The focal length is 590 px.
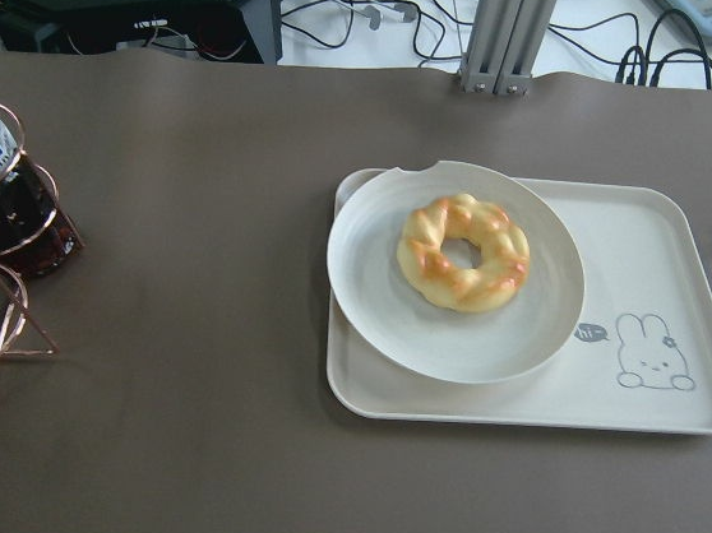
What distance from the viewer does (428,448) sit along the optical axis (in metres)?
0.403

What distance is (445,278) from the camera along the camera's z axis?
44.2 cm

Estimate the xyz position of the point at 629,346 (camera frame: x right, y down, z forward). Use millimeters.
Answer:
(212, 62, 454)

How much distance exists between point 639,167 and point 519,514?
35.1 centimetres

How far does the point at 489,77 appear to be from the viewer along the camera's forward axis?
1.902 feet

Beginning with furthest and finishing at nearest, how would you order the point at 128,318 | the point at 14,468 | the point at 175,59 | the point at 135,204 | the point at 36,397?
the point at 175,59
the point at 135,204
the point at 128,318
the point at 36,397
the point at 14,468

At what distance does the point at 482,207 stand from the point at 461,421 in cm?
17.6

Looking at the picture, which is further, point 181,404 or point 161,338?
point 161,338

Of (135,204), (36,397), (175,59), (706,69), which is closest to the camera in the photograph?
(36,397)

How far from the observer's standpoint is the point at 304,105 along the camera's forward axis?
57.5cm

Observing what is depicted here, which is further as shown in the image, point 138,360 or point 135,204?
point 135,204

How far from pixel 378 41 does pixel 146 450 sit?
0.614m

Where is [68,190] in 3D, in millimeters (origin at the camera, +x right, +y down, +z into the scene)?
(-240, -63, 502)

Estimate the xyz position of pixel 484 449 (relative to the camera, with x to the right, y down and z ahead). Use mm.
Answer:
(88, 126, 405)

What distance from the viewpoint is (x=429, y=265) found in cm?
44.7

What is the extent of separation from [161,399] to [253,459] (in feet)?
0.254

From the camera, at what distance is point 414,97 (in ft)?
1.936

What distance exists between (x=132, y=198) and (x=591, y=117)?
441 millimetres

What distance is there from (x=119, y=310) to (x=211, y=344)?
0.248 ft

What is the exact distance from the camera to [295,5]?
0.828 m

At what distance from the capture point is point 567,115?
1.939ft

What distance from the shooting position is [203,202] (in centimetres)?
50.5

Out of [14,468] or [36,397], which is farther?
[36,397]
